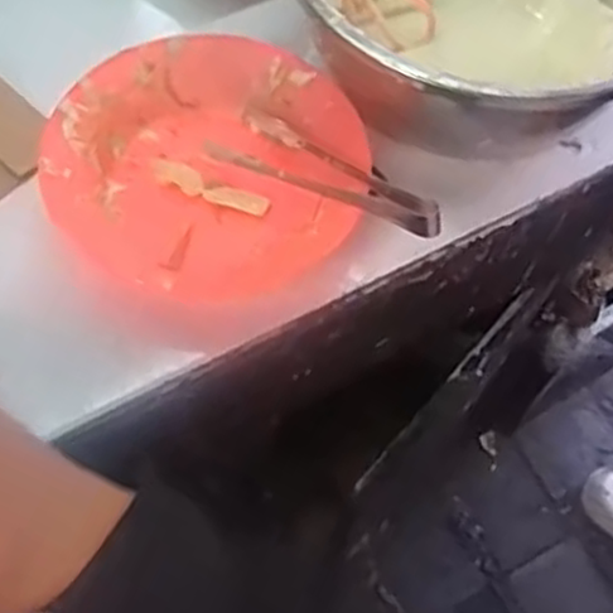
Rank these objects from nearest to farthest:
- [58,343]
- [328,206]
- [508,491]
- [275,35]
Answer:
[58,343], [328,206], [275,35], [508,491]

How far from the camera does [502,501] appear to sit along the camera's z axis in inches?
58.96

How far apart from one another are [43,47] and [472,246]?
43.4 centimetres

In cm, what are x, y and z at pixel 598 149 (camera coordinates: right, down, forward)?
(22.1, -11.9, 65.0)

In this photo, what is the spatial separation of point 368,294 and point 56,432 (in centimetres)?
22.6

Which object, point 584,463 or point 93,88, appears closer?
point 93,88

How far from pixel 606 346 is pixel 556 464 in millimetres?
738

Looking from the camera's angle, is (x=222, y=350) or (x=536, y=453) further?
(x=536, y=453)

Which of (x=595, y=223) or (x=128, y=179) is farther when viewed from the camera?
(x=595, y=223)

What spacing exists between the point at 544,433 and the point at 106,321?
46.11 inches

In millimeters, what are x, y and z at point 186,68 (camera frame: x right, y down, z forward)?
(-89, -175, 624)

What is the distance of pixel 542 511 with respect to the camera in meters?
1.506

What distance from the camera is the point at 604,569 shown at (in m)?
1.513

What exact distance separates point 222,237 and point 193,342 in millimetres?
82

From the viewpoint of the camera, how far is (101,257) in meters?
0.531

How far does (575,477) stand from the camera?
1594mm

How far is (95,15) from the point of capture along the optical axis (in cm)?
77.4

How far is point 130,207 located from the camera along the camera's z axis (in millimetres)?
593

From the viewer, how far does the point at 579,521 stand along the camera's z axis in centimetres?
156.0

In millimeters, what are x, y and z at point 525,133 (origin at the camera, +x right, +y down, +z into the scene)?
(153, -122, 600)

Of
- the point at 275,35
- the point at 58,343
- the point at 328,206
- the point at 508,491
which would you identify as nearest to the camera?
the point at 58,343

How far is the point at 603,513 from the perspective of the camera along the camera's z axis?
1.497 metres

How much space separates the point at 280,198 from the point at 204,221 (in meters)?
0.056
